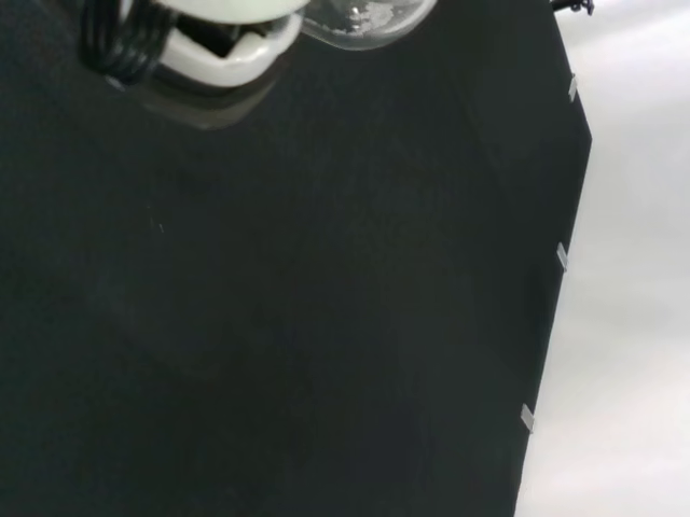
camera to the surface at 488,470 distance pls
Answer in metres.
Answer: approx. 0.721 m
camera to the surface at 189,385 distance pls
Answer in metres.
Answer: approx. 0.382 m
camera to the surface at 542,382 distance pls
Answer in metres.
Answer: approx. 0.858 m
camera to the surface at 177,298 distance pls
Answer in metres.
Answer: approx. 0.375 m
